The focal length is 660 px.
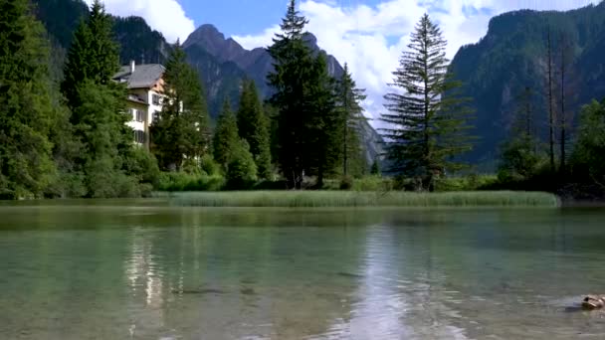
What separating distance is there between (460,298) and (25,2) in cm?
4426

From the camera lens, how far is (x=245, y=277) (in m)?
10.2

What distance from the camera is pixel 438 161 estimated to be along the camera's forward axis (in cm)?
4966

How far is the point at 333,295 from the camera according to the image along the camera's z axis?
8.64m

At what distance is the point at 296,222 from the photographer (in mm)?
22766

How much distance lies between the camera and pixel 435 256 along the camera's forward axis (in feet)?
42.5

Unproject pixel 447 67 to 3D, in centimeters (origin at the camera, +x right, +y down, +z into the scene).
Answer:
(1113, -792, 5062)

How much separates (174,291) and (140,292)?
0.45 metres

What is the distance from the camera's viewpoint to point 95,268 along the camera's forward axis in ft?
36.7

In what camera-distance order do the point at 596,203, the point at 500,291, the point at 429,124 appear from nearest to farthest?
the point at 500,291
the point at 596,203
the point at 429,124

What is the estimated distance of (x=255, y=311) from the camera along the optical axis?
756cm

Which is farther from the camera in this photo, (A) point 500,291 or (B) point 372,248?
(B) point 372,248

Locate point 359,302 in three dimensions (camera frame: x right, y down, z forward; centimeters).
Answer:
(71, 164, 813)

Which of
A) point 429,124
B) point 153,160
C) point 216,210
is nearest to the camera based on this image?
point 216,210

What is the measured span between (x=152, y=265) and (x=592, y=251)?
897 cm

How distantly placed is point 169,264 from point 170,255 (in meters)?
1.54

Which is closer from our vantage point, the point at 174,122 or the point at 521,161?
the point at 521,161

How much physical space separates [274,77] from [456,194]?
22.7m

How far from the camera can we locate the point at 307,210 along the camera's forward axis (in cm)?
3086

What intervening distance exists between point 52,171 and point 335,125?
2222 centimetres

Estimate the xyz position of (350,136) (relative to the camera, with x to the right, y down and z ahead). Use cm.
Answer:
(449, -310, 6122)

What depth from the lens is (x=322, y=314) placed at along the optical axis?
7.39 m

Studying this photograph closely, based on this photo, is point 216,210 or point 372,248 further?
point 216,210
